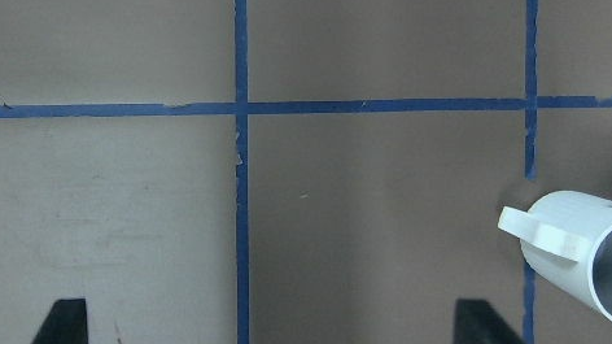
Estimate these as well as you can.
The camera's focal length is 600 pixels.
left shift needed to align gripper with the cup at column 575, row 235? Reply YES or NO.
NO
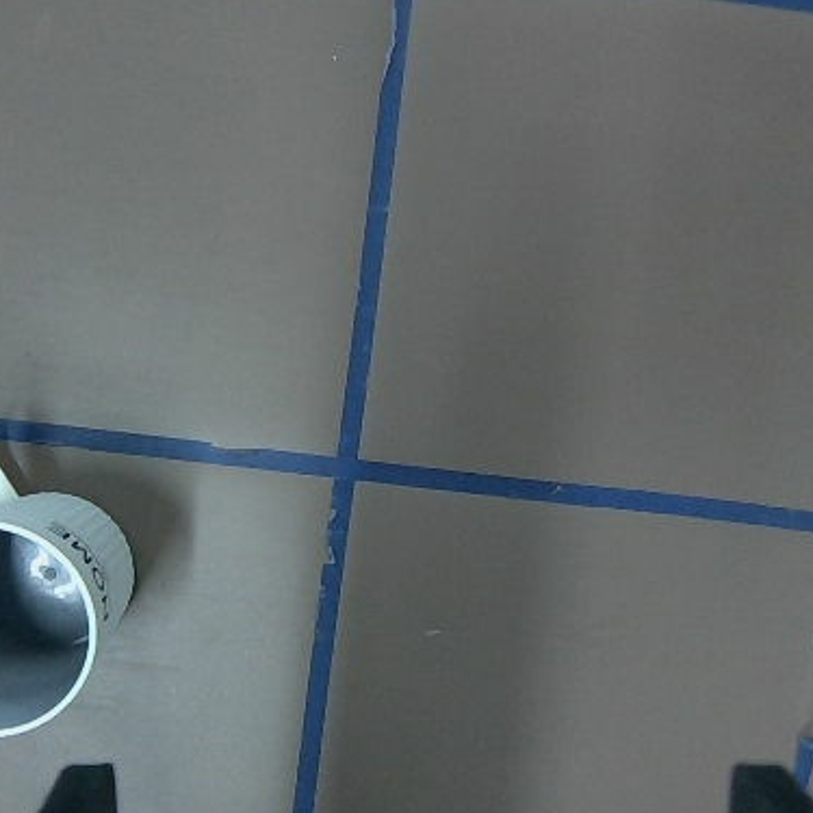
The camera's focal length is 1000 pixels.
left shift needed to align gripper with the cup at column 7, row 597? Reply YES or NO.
YES
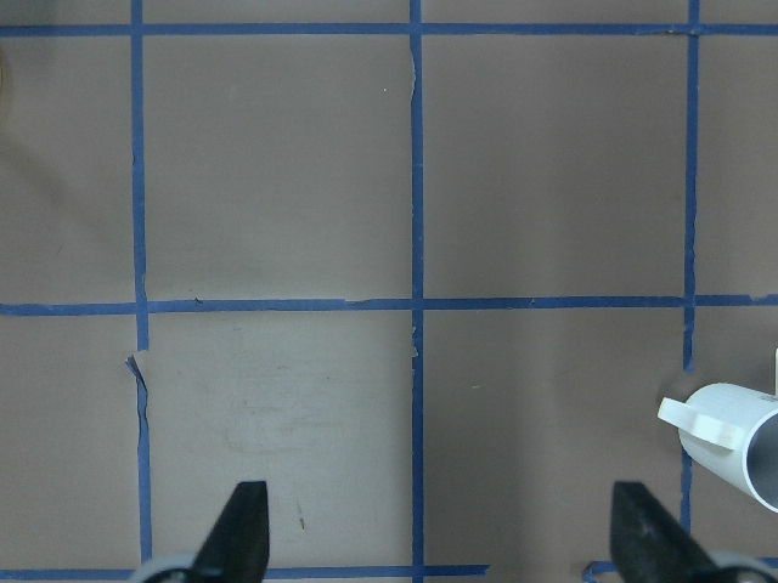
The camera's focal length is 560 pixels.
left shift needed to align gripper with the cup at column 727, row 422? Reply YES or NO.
NO
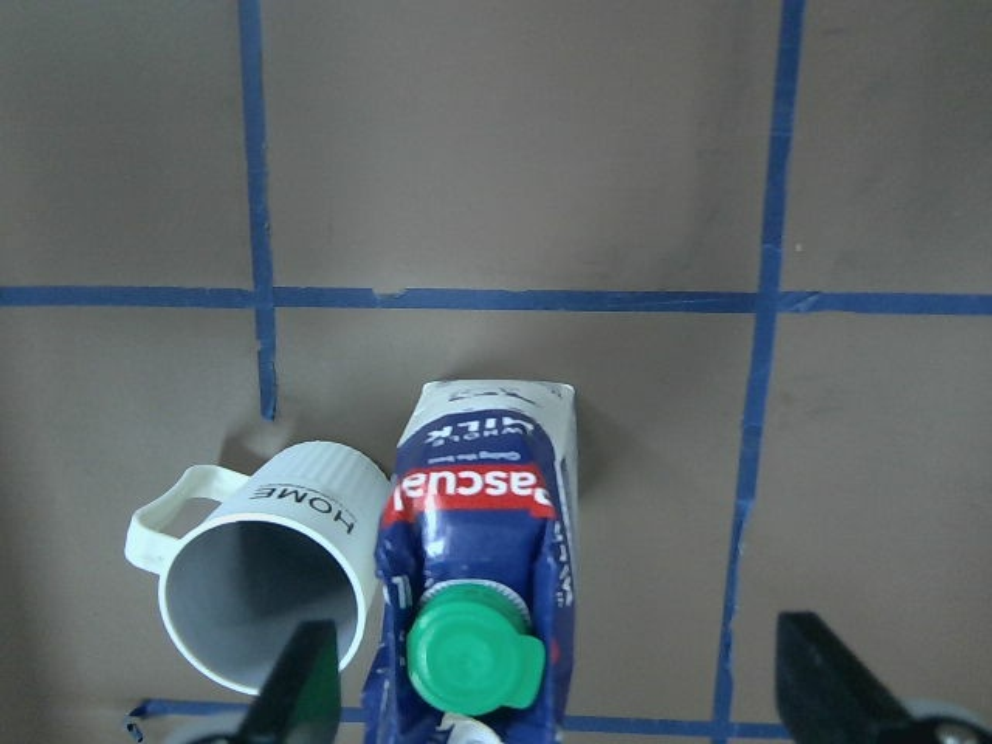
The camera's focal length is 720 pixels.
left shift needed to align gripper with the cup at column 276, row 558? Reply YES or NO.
YES
